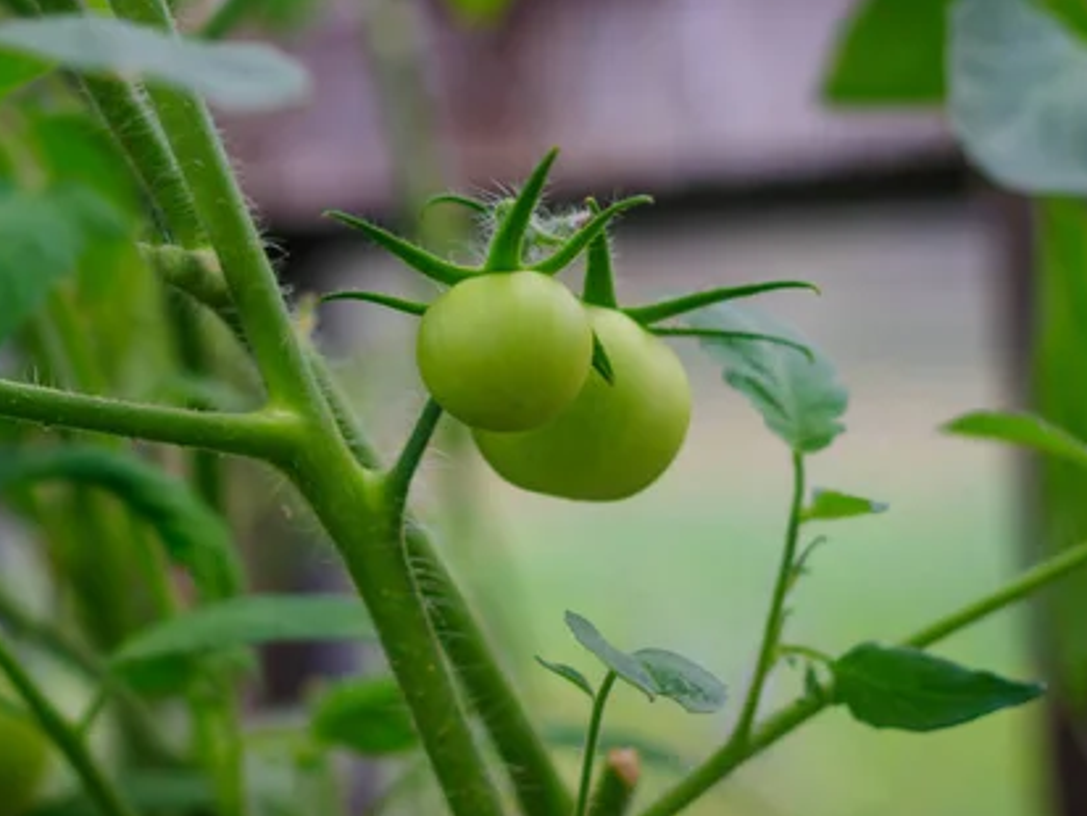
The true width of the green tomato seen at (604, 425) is 2.5 centimeters.
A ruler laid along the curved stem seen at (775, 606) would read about 3.7 centimeters.
